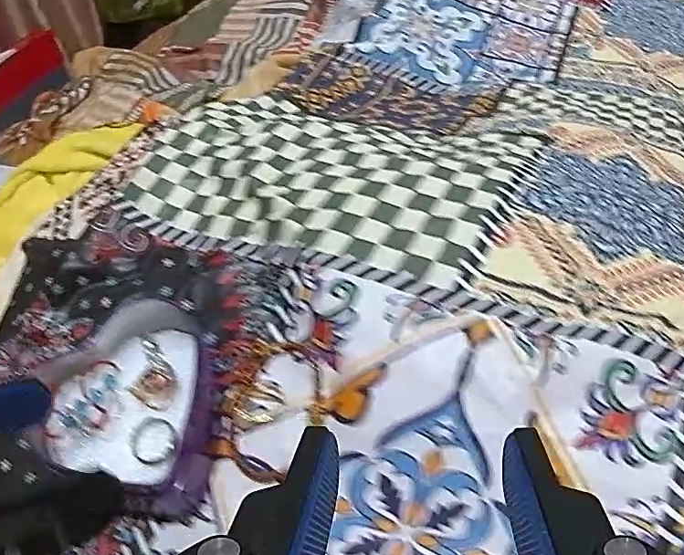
sensor-to-surface at (x=60, y=316) distance (inches): 12.2
the surface at (x=530, y=5) distance from viewpoint (inches): 22.2
the surface at (x=615, y=515) vs the surface at (x=302, y=369) nearer camera: surface at (x=615, y=515)
distance from camera to the surface at (x=677, y=271) (inches): 10.1
